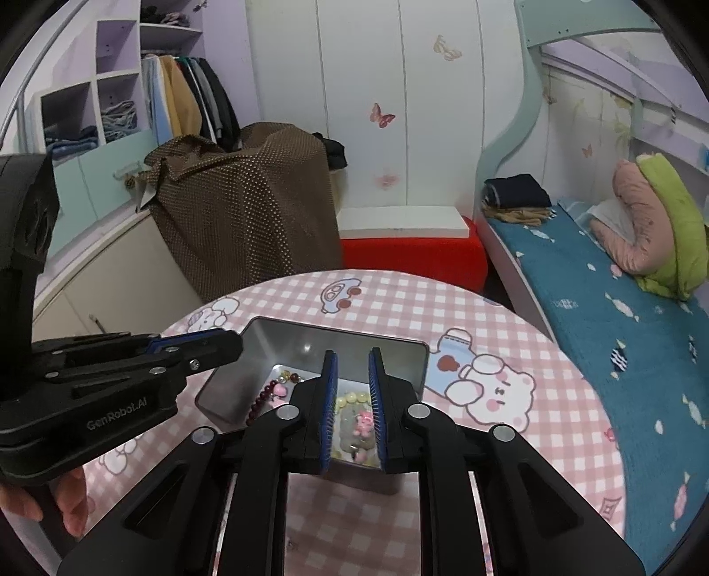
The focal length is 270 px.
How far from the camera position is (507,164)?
1.16 m

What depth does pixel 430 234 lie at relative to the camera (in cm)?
119.3

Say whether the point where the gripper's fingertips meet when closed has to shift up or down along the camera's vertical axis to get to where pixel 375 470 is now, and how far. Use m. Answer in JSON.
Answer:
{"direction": "down", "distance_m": 0.052}

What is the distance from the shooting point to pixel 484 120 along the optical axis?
1056mm

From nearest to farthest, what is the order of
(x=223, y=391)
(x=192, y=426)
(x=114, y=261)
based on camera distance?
(x=223, y=391) → (x=192, y=426) → (x=114, y=261)

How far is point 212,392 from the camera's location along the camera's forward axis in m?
0.17

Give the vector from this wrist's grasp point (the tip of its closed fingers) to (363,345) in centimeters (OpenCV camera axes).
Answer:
(0.9, 0.2, 7.2)

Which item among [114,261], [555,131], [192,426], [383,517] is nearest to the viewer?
[383,517]

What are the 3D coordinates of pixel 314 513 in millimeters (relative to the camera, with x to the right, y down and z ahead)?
(-25, 156, 149)

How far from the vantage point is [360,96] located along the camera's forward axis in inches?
43.00

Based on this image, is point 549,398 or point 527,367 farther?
point 527,367

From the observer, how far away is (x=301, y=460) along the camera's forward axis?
6.1cm

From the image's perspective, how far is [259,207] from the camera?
698 mm

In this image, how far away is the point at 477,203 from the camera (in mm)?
1296

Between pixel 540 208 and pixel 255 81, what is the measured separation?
1.58 meters

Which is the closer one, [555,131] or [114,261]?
[114,261]

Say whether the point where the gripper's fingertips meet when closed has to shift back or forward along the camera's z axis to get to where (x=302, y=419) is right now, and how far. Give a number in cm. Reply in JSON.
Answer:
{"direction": "back", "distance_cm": 5.6}

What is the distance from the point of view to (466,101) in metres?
1.01

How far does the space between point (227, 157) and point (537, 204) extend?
129.0 cm

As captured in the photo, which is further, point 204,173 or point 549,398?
point 204,173

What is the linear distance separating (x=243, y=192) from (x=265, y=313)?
1.597 feet

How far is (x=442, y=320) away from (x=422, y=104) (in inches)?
49.87

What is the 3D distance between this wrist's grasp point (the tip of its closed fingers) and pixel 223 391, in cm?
11.7

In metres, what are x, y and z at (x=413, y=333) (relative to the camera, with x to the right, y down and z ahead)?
(0.067, 0.041, 0.280)

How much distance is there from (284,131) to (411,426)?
1.02 m

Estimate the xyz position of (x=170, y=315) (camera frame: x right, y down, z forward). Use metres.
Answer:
(-0.664, 0.078, 0.857)

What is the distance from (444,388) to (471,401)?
28 millimetres
